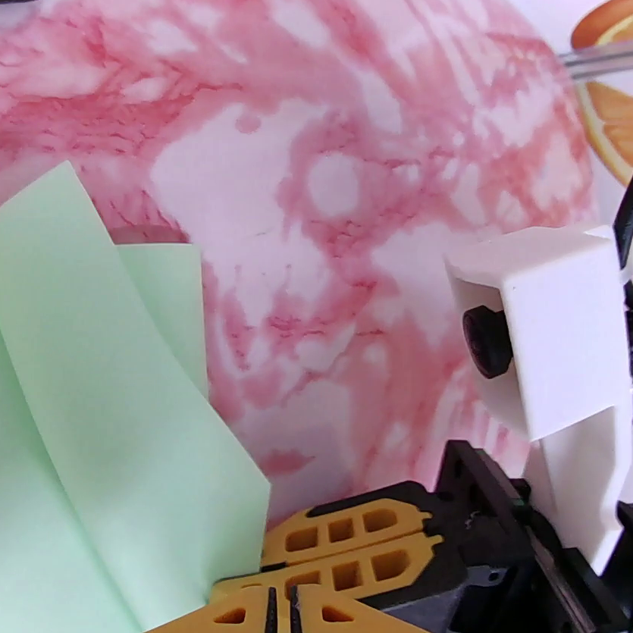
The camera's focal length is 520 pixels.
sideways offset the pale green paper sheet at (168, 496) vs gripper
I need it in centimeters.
Close to 2.1 centimeters left.

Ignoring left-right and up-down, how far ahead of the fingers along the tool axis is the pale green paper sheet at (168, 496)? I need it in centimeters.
About 3.3 centimeters, forward only.

